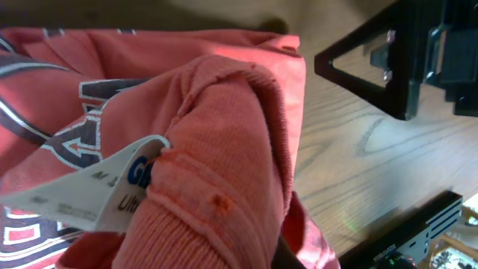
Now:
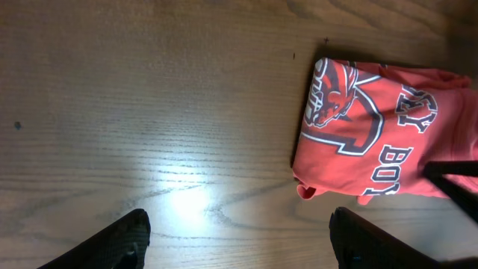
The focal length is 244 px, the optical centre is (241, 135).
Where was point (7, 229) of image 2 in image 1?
out of view
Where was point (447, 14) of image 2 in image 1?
out of view
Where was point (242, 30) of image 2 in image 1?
out of view
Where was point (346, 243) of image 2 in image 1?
on the gripper
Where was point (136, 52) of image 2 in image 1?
out of view
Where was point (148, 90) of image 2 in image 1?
out of view
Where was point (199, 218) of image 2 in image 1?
out of view
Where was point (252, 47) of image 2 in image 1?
out of view
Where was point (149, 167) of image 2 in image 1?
out of view
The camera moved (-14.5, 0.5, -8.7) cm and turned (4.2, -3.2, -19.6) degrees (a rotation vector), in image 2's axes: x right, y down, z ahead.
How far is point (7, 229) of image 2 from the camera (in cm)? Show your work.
Same point in image 1: out of view, so can't triangulate
Estimated depth ≈ 22.9 cm
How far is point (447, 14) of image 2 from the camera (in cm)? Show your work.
Same point in image 1: out of view, so can't triangulate
Estimated depth ≈ 27.8 cm
